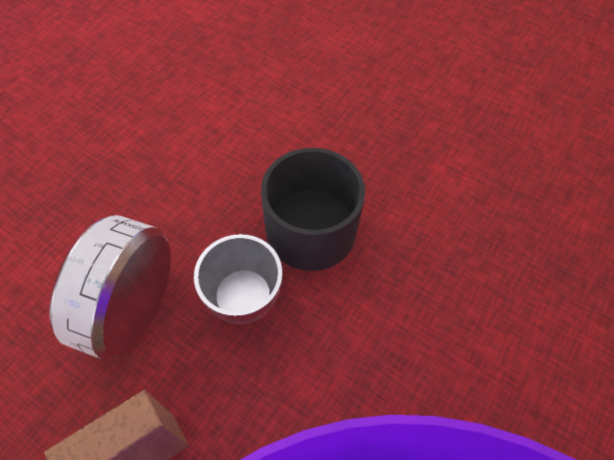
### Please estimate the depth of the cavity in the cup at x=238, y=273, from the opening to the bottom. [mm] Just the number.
36

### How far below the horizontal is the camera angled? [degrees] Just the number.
61

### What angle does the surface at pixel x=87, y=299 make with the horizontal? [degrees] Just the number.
32

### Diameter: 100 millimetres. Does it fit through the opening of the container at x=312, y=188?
No.

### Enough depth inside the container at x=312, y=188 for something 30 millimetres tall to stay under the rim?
Yes.

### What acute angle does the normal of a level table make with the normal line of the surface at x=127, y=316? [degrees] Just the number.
90

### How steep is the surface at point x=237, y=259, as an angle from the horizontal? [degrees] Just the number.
74

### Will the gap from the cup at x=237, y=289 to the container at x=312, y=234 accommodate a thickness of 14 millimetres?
No.

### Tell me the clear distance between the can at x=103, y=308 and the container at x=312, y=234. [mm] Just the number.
66

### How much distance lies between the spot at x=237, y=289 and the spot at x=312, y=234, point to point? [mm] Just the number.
74

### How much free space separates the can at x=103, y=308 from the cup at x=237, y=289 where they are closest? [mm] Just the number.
23

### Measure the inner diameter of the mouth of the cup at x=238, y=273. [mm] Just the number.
51

